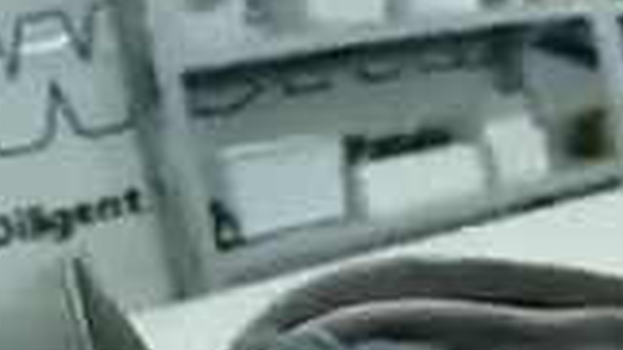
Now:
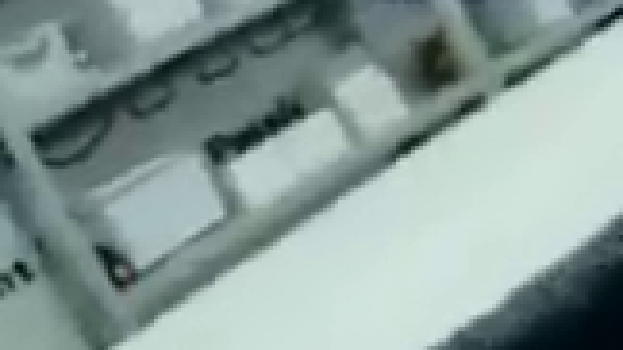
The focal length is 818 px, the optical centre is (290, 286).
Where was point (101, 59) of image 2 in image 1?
[273, 25]
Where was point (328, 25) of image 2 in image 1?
[500, 64]
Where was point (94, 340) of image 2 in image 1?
[178, 287]
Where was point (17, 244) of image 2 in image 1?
[136, 174]
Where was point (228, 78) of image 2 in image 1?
[387, 84]
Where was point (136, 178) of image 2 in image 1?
[269, 149]
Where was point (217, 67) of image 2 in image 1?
[379, 70]
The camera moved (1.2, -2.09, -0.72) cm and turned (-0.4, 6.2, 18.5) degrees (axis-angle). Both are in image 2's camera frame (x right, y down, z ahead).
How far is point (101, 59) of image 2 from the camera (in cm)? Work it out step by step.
Match in image 1: (273, 25)
Lens distortion: too large to triangulate
Depth by eye ≈ 232.8 cm
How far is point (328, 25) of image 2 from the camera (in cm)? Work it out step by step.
Match in image 1: (500, 64)
Lens distortion: too large to triangulate
Depth by eye ≈ 318.1 cm
